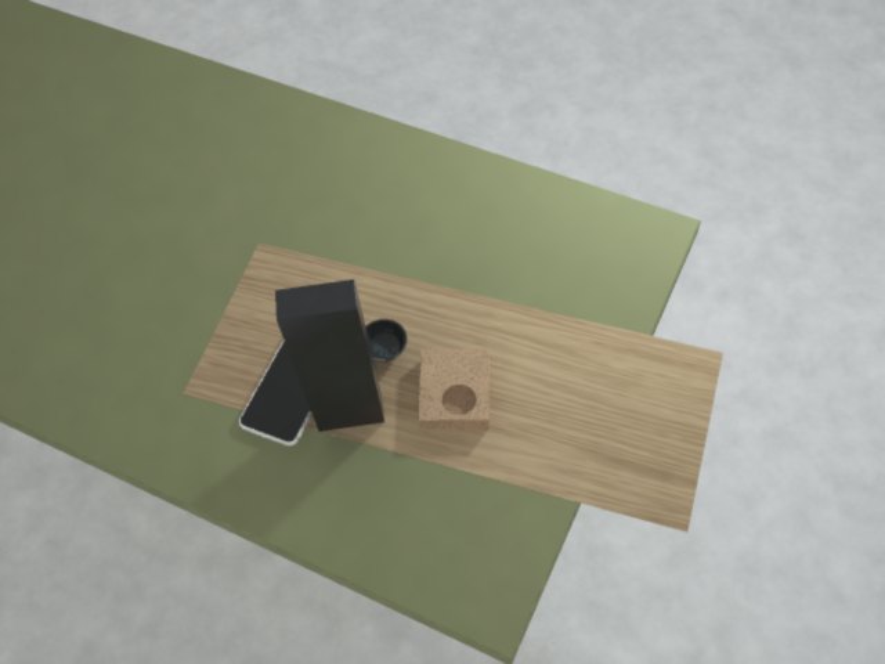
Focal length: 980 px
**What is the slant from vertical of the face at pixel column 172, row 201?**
approx. 90 degrees

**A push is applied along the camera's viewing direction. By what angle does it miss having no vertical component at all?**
approx. 59 degrees

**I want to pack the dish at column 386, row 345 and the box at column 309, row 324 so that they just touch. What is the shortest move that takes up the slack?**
approx. 0.04 m

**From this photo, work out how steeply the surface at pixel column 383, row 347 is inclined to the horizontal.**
approx. 0 degrees

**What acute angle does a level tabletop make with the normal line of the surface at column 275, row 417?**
approx. 90 degrees

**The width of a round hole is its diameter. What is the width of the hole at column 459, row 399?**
approx. 0.04 m

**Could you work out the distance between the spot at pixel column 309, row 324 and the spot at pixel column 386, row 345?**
approx. 0.25 m

